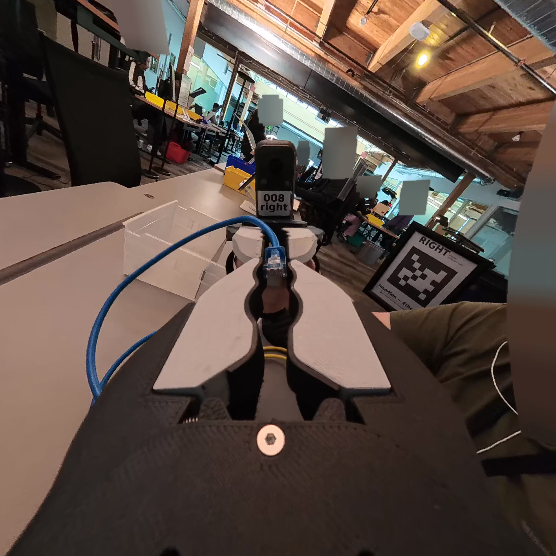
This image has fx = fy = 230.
How far is the spot at pixel (464, 522) located from the spot at pixel (529, 85) in mm? Leave out the unit. Answer: 5877
For this image, determine the depth of the spot at pixel (5, 398). I need it in mm. Leave out the unit. Answer: 221
Give the 3D distance separating the spot at pixel (15, 132) and the spot at pixel (5, 398). I need it in mm. Leave out the unit. Answer: 2611
So how far is the spot at pixel (422, 315) from the spot at pixel (385, 47) in mm? Leave out the unit. Answer: 5826
Relative to the spot at pixel (464, 522), how far back does the spot at pixel (332, 303) sit in mm? Leave out the unit. Answer: 54
